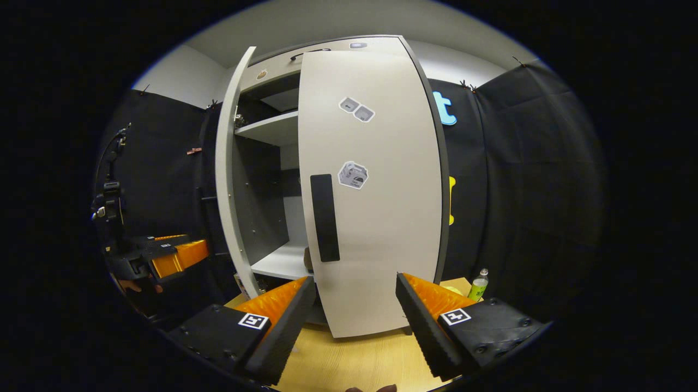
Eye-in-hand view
What is the distance between the camera and the shelf at x=278, y=261? -> 48.7cm
depth check: point x=419, y=123 vs point x=216, y=286, which is farther -> point x=216, y=286
Depth estimate for point x=467, y=277, please. -> 89.4cm
Q: distance between the shelf at x=278, y=261 and point x=435, y=80? -> 140.7cm
Distance of point x=444, y=102 from camera < 40cm? Yes or no? -> no
which one closer to camera, point x=473, y=136 or point x=262, y=92? -> point x=262, y=92
Give the depth of point x=435, y=80 relative to the camera. -> 79.4cm
